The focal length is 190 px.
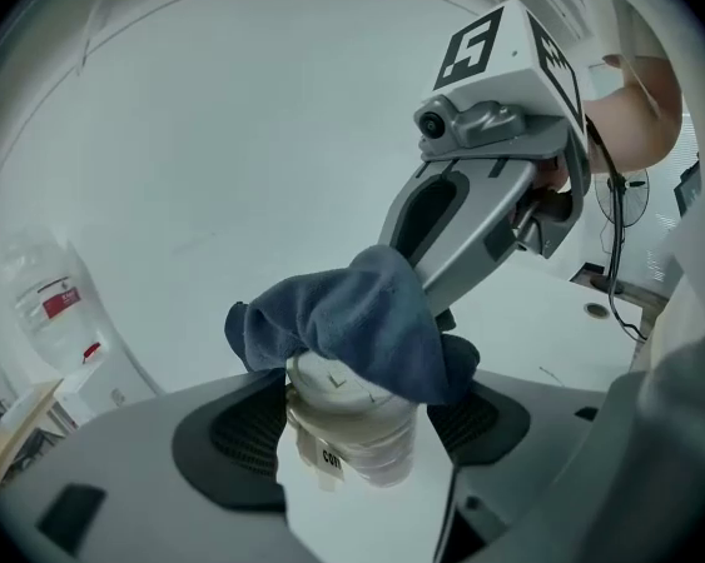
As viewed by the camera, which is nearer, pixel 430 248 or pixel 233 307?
pixel 430 248

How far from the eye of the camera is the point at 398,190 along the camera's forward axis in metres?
0.57

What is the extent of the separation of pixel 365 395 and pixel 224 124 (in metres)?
0.69

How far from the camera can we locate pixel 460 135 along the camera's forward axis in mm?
83

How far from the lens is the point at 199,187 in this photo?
0.42 m

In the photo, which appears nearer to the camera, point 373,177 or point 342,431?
point 342,431

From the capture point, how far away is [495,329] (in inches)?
20.12

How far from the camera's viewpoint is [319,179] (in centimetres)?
50.2

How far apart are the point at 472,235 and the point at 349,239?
0.53 meters

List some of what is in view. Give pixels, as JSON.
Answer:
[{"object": "dark blue cloth", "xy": [356, 317]}, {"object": "clear drink container", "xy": [353, 437]}]

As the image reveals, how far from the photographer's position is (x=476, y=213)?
68 millimetres

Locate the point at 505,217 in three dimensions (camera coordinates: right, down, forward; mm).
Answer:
(61, -26, 61)

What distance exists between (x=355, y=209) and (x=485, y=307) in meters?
0.49

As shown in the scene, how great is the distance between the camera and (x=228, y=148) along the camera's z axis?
0.41 m

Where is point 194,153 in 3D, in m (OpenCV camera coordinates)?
(-0.451, -0.366, 0.380)

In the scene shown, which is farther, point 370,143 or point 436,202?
point 370,143

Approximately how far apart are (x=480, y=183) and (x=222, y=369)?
859 mm

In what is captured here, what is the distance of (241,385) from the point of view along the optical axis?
0.06 metres
